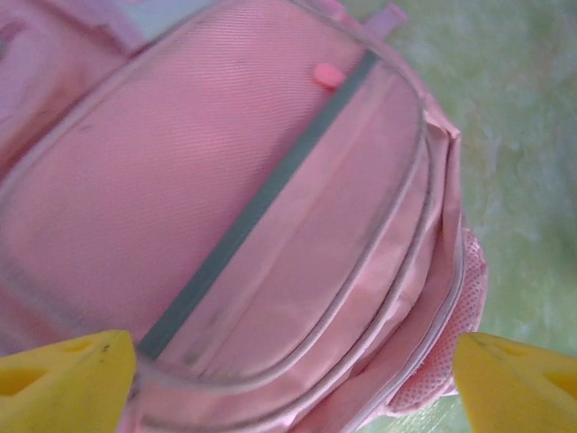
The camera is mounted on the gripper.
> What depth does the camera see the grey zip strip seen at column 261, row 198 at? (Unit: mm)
That's 169 millimetres.
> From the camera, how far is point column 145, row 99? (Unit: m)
I'd say 0.182 metres.
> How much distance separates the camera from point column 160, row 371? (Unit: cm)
Looks like 13.7 centimetres.
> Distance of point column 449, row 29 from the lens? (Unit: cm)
It's roughly 39.3 centimetres from the lens.
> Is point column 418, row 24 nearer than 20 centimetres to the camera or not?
Nope.
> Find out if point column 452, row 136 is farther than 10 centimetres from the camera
Yep.
